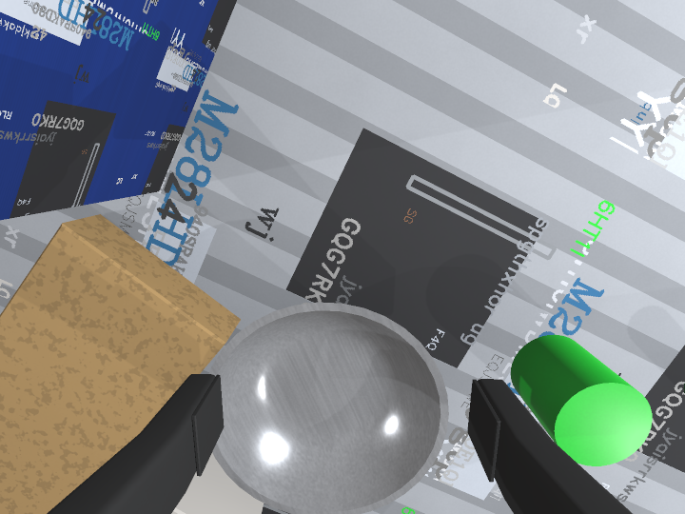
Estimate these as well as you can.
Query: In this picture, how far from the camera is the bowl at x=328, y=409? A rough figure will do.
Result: 7 inches
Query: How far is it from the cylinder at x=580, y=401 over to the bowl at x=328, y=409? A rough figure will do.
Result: 4 inches
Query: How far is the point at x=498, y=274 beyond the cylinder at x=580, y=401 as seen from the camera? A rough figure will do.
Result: 1 inch
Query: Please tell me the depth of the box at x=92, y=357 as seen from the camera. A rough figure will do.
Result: 6 inches
